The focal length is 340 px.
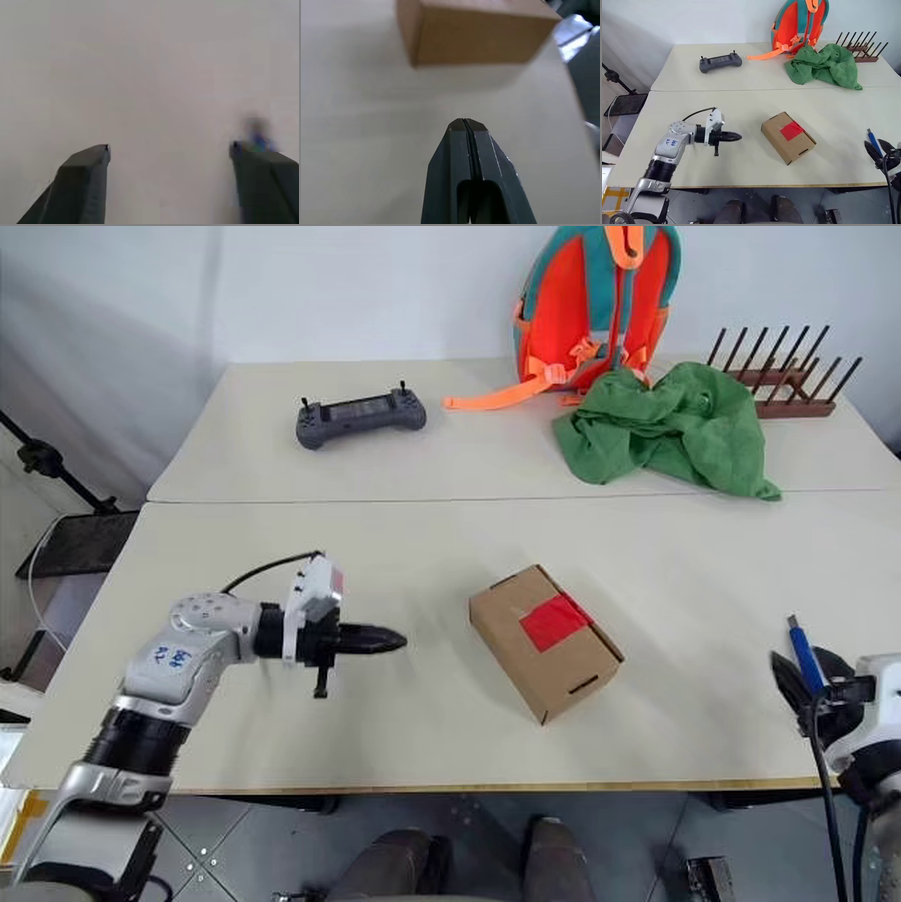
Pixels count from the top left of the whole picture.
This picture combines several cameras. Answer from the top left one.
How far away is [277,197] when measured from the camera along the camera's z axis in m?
0.067

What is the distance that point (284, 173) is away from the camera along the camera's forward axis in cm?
7.1

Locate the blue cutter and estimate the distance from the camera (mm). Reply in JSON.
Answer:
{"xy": [256, 135], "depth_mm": 154}

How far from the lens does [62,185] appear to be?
7.1 cm

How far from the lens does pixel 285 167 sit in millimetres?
72

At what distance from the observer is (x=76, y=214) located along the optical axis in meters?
0.064

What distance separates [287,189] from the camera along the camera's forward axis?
66mm
